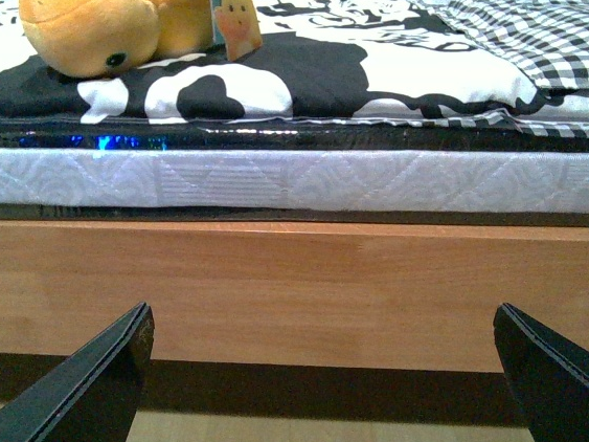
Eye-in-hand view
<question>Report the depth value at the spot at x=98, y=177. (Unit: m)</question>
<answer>0.350 metres from the camera.</answer>
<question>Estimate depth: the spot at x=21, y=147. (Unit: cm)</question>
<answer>The spot at x=21, y=147 sits about 34.7 centimetres away.</answer>
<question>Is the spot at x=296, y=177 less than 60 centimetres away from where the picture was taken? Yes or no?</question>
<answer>Yes</answer>
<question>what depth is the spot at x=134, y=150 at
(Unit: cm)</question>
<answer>I'd say 34.3 centimetres.</answer>
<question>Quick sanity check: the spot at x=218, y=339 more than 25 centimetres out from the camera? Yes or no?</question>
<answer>Yes</answer>
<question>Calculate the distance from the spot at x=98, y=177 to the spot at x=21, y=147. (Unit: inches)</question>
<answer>I'd say 2.8 inches.</answer>
